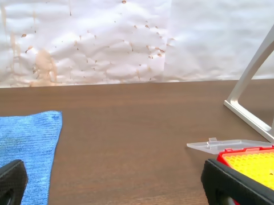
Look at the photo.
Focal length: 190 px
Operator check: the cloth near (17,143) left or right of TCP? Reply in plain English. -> Left, as far as I can tell.
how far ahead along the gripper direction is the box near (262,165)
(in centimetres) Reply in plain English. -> I'd say 13.0 centimeters.
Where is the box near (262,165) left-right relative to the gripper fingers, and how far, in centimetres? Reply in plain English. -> Probably 20.3 centimeters right.
